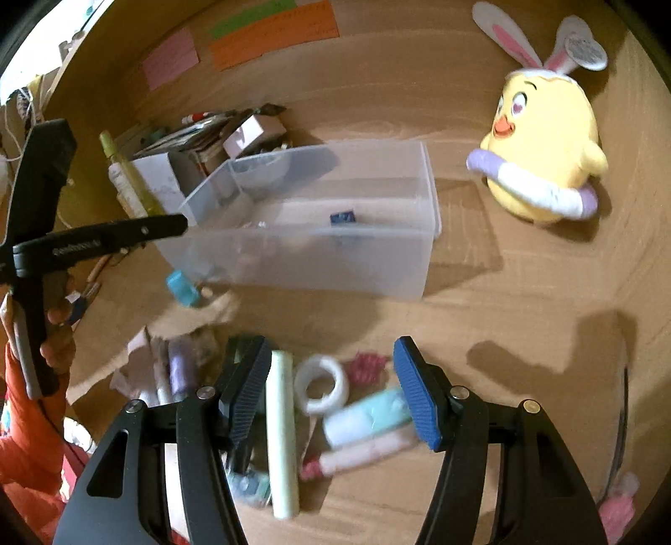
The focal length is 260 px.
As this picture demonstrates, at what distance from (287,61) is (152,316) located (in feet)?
1.282

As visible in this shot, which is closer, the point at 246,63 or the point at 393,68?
the point at 393,68

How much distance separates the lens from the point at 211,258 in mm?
222

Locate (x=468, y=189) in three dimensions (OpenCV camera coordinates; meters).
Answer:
(0.181, -0.117, 0.291)

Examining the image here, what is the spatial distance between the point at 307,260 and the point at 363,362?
8.7cm

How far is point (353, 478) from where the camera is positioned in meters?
0.124

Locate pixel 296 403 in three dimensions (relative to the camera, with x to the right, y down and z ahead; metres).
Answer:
(-0.020, 0.076, 0.144)

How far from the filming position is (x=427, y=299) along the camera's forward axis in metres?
0.200

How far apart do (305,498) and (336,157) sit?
1.053 ft

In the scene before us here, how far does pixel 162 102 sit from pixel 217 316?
1.532 feet

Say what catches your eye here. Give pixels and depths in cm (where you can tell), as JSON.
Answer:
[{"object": "yellow bunny-eared plush", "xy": [545, 154]}, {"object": "pink hair clip", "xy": [369, 362], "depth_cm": 17.5}, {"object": "clear plastic bin", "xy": [427, 218]}, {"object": "mint tube", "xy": [369, 414], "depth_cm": 13.8}, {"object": "small dark box", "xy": [343, 218], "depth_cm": 27.2}, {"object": "pale green stick", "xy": [282, 436], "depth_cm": 12.3}]

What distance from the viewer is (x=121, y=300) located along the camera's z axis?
11.40 inches

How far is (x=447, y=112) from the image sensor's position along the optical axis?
0.277 metres

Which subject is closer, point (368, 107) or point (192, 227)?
point (192, 227)

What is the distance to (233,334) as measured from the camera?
21.6cm

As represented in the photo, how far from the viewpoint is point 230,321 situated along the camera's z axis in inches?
8.91

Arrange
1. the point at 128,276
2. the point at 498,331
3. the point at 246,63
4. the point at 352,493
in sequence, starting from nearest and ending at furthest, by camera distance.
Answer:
1. the point at 352,493
2. the point at 498,331
3. the point at 246,63
4. the point at 128,276

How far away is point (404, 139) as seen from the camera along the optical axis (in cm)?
33.1
